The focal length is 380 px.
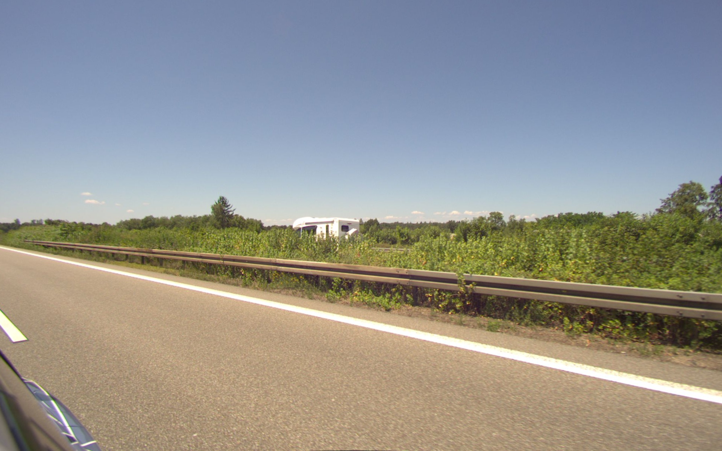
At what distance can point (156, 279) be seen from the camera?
11.5m

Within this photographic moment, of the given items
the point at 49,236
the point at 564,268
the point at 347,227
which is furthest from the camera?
the point at 49,236

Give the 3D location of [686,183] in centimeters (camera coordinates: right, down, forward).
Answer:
(5451, -658, 6183)

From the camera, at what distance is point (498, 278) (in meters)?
5.73

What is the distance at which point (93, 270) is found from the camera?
47.9ft

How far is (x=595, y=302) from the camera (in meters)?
4.92

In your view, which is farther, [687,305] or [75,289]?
[75,289]

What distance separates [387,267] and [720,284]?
469cm

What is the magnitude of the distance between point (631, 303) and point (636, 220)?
92.8 feet

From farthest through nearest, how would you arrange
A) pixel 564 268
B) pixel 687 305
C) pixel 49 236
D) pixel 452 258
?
pixel 49 236 > pixel 452 258 > pixel 564 268 > pixel 687 305

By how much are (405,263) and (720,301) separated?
532 cm

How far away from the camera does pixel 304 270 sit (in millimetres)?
8763

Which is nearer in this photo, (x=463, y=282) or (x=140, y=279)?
(x=463, y=282)

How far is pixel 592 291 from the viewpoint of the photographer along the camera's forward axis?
4.98m

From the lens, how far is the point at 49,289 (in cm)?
984

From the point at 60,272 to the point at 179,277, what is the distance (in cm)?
570

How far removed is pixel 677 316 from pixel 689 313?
298 mm

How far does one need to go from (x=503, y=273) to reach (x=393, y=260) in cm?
309

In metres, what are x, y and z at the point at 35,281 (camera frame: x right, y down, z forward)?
(-9.63, 1.68, 11.29)

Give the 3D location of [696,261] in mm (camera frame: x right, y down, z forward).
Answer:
(4640, 488, 5102)

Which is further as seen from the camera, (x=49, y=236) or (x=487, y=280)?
(x=49, y=236)

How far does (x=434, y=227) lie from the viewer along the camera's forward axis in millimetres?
38755

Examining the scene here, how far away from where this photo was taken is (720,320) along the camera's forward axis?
14.0ft
